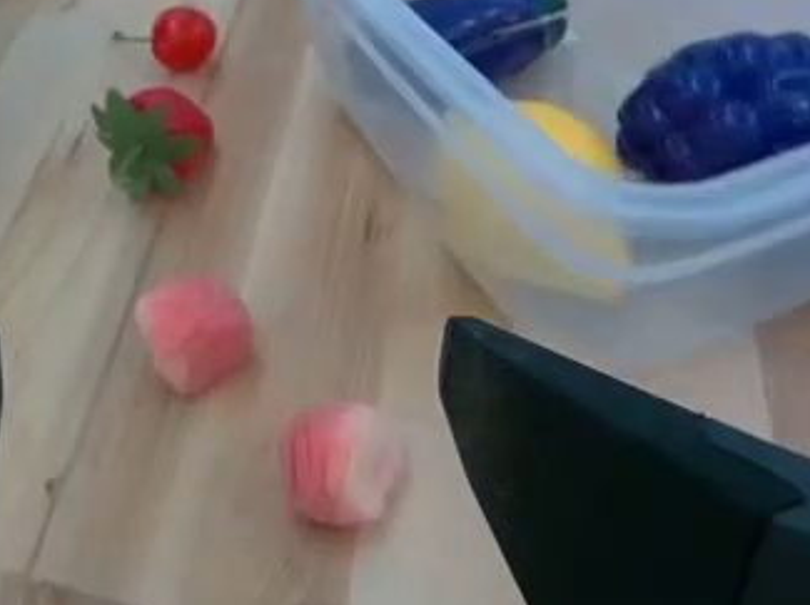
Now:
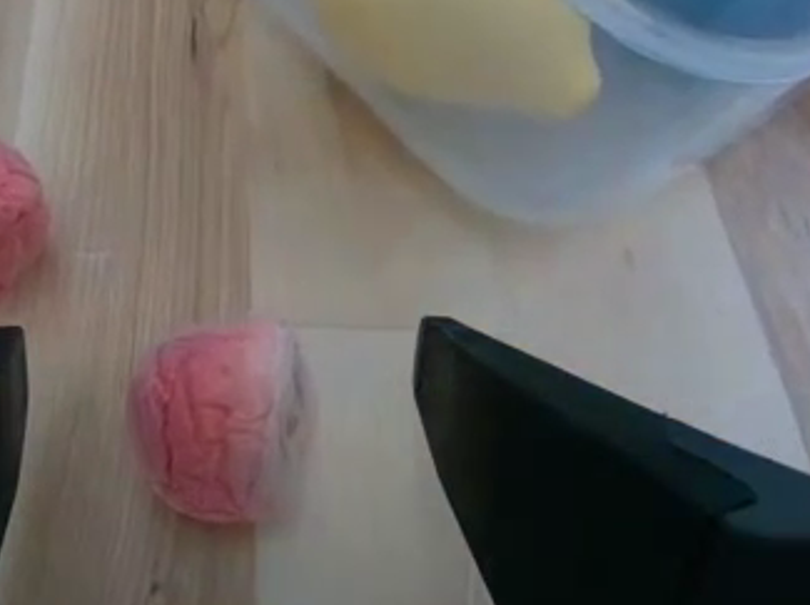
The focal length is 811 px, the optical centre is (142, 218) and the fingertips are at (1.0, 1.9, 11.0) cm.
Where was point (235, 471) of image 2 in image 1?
[332, 490]
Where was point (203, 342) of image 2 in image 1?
[324, 413]
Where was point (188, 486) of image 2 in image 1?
[305, 498]
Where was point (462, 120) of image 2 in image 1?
[531, 293]
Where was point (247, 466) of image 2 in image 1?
[338, 485]
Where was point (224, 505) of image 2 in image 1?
[326, 511]
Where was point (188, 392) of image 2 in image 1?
[309, 439]
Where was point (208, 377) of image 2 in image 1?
[321, 431]
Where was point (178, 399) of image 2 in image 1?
[303, 442]
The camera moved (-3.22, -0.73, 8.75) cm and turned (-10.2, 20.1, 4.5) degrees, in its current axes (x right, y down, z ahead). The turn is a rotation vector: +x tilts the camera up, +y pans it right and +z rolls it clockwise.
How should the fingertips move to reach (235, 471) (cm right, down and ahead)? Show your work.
Match in image 1: (332, 490)
Lens distortion: small
Corrected for the turn = (332, 490) rotated by (10.2, -20.1, -4.5) degrees = (55, 328)
Shift in x = 55 - 235 = -180 px
Pixels from centre = 55 - 142 = -87 px
Depth = (focal length · move right - pixels from centre · move ahead) / shift = (811 · (-3.22) - (-87) · 8.75) / (-180) = (-2611.42 - (-761.25)) / (-180) = -1850.17 / (-180) = 10.3 cm
Right of the camera = (x - centre x) · depth / focal length = (235 - 142) · 10.3 / 811 = 1.2 cm
Down from the camera = (y - centre y) · depth / focal length = (471 - 218) · 10.3 / 811 = 3.2 cm
Offset = (right, down, depth) - fingertips = (1.2, 3.2, 10.3) - (1.0, 1.9, 11.0) = (0.2, 1.3, -0.7) cm
Between the fingers? maybe
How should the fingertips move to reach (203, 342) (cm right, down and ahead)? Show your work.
Match in image 1: (324, 413)
Lens distortion: small
Corrected for the turn = (324, 413) rotated by (10.2, -20.1, -4.5) degrees = (43, 259)
Shift in x = 43 - 203 = -160 px
Pixels from centre = 43 - 142 = -99 px
Depth = (focal length · move right - pixels from centre · move ahead) / shift = (811 · (-3.22) - (-99) · 8.75) / (-160) = (-2611.42 - (-866.25)) / (-160) = -1745.17 / (-160) = 10.9 cm
Right of the camera = (x - centre x) · depth / focal length = (203 - 142) · 10.9 / 811 = 0.8 cm
Down from the camera = (y - centre y) · depth / focal length = (342 - 218) · 10.9 / 811 = 1.7 cm
Offset = (right, down, depth) - fingertips = (0.8, 1.7, 10.9) - (1.0, 1.9, 11.0) = (-0.2, -0.2, -0.1) cm
Between the fingers? yes
